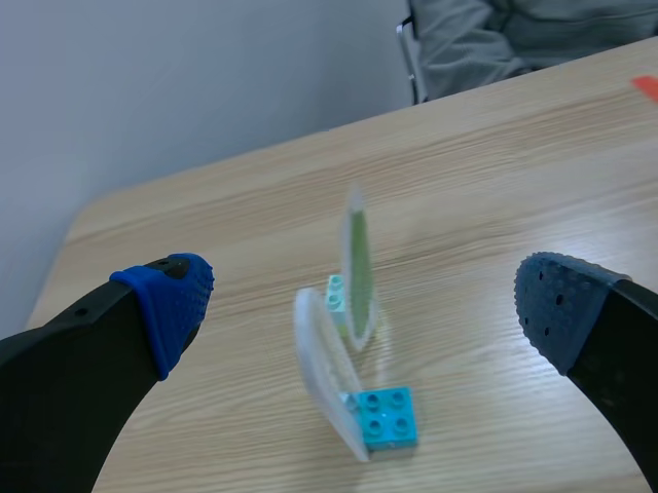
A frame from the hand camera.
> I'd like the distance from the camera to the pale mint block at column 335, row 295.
about 30.2 cm
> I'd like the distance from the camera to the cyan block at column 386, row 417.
about 25.7 cm
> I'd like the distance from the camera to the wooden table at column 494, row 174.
about 38.0 cm
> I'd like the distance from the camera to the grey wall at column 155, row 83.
about 54.1 cm
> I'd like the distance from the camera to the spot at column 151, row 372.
about 9.3 cm
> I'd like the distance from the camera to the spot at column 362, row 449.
about 24.7 cm
